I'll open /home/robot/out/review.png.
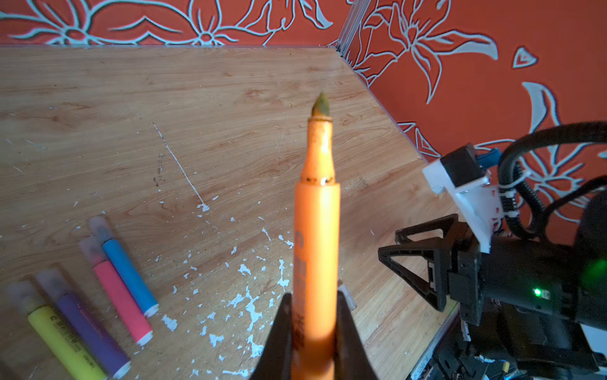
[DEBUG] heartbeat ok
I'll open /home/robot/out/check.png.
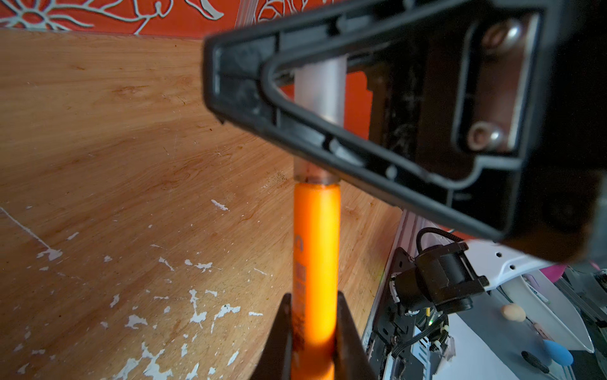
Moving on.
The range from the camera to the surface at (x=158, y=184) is 31 centimeters.
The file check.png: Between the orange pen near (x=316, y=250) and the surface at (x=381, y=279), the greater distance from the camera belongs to the surface at (x=381, y=279).
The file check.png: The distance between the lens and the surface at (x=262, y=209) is 37 centimeters.
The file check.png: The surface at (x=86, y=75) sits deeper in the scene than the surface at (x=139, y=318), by 13 centimeters.
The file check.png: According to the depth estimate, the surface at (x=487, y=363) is 42 centimeters from the camera.
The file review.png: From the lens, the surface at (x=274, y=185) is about 39 centimeters away.
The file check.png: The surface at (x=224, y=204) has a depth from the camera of 34 centimeters.
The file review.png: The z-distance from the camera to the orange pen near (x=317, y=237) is 7 centimeters.
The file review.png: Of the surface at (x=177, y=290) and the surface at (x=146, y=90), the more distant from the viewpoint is the surface at (x=146, y=90).
